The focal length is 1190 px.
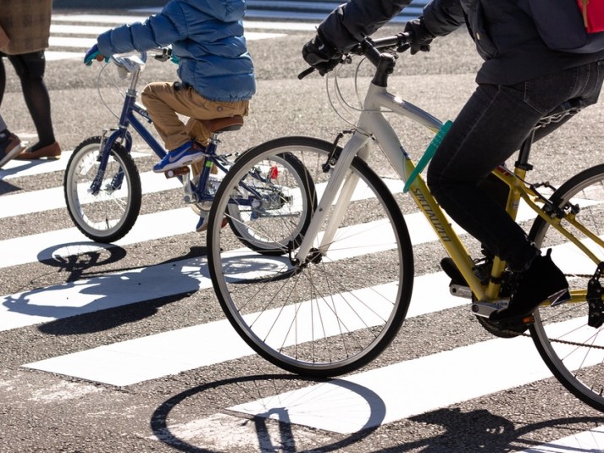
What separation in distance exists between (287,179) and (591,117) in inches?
204

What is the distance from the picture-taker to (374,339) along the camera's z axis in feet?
15.2

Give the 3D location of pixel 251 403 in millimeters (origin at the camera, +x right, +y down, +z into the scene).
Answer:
(-192, 669, 4488)

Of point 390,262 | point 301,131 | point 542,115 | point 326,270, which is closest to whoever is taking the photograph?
point 542,115

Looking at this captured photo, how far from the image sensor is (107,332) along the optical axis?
5389mm

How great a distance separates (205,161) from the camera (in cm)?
650

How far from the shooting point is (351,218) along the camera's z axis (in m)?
6.93

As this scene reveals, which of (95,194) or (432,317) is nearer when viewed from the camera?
(432,317)

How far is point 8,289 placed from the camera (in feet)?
20.2

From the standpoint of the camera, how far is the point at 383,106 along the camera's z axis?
4446 mm

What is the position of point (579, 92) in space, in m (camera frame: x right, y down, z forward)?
(0.95, -0.46, 4.04)

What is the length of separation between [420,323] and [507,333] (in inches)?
39.9

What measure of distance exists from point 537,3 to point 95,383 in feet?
7.45

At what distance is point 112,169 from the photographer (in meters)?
6.90

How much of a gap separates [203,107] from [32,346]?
1783 mm

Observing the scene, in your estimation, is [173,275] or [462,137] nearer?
[462,137]

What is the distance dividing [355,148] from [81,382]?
144cm

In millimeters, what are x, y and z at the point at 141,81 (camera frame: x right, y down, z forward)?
(-1659, -1502, 12345)

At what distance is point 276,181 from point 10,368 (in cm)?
152

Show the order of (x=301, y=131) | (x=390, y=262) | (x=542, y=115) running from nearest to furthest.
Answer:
(x=542, y=115), (x=390, y=262), (x=301, y=131)

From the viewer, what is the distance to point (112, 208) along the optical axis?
6.91 metres

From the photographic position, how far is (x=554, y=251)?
435cm

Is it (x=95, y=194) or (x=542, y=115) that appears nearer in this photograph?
(x=542, y=115)
